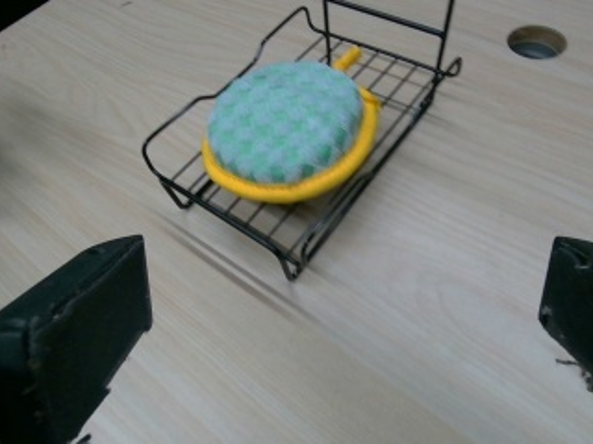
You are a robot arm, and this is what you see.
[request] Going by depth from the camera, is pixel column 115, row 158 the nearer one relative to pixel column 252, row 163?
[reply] no
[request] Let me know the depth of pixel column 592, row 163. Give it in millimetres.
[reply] about 279 mm
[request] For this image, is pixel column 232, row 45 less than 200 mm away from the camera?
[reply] no
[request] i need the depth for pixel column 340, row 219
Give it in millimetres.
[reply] about 285 mm
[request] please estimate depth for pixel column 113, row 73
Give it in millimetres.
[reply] about 423 mm
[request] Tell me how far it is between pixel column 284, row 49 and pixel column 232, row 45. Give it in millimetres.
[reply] about 57 mm
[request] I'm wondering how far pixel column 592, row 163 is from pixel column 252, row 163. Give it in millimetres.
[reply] about 239 mm
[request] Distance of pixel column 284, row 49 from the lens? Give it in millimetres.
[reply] about 398 mm
